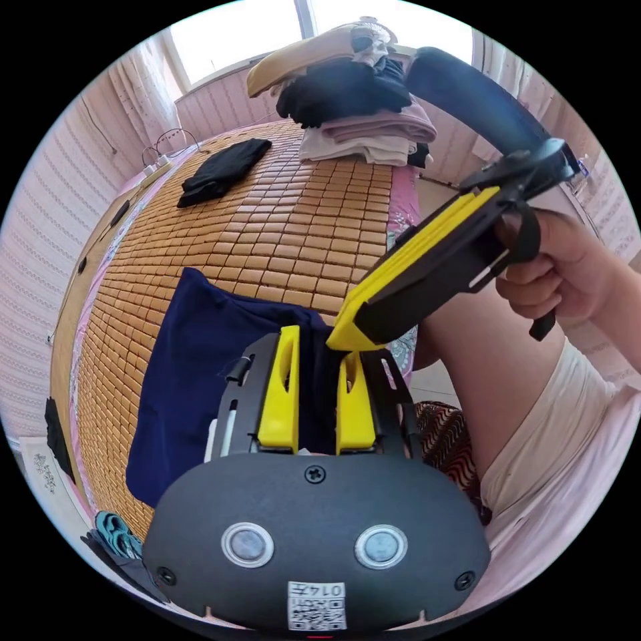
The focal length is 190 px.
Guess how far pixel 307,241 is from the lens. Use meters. 0.345 meters.
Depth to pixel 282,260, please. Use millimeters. 338 millimeters.
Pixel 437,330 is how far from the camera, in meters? 0.298 meters.
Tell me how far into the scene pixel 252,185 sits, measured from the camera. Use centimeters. 43.2 centimeters.
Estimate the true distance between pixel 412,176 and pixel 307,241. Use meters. 0.416 meters.
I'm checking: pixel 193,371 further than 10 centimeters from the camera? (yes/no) Yes.
